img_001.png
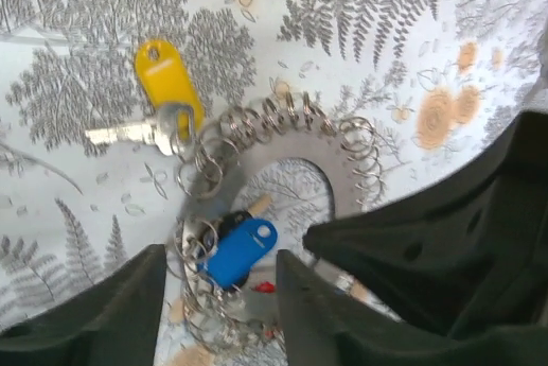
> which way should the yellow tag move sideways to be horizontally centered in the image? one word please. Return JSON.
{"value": "right"}
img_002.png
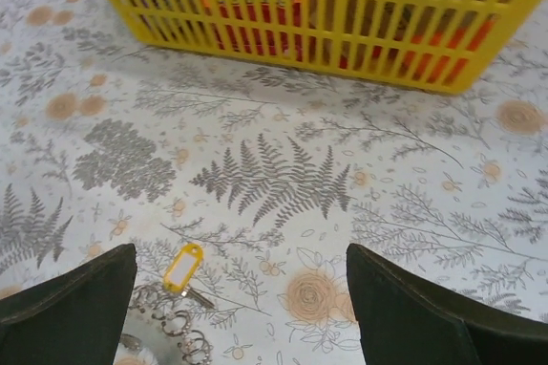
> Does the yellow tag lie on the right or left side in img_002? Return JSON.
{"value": "left"}
